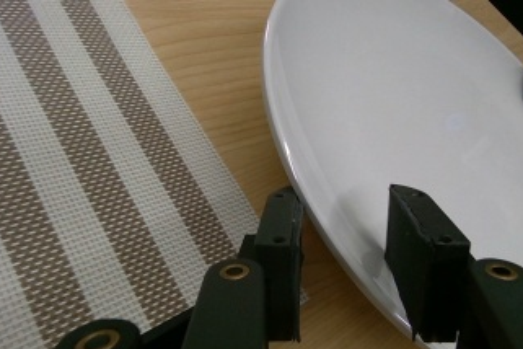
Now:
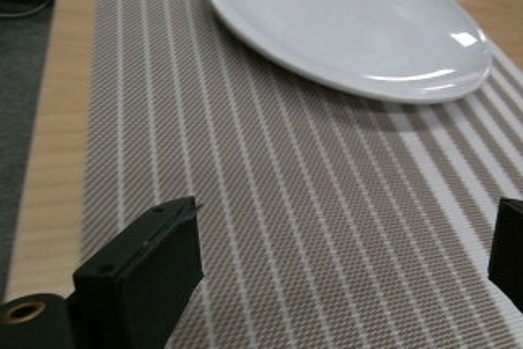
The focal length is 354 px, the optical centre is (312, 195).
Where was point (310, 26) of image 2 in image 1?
out of view
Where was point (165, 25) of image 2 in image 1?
out of view
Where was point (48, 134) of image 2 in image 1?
out of view
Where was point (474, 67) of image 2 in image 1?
out of view
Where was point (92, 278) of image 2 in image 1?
on the gripper
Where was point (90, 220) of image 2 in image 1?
out of view
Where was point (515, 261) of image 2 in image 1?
on the gripper
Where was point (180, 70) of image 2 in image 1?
out of view
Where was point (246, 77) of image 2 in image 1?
out of view
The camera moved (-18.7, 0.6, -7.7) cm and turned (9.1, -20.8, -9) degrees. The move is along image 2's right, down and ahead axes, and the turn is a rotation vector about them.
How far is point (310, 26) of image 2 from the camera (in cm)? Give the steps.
Match in image 1: out of view, so can't triangulate
Estimated depth ≈ 24.0 cm
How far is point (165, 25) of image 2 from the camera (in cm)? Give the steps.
Match in image 1: out of view, so can't triangulate
Estimated depth ≈ 20.2 cm
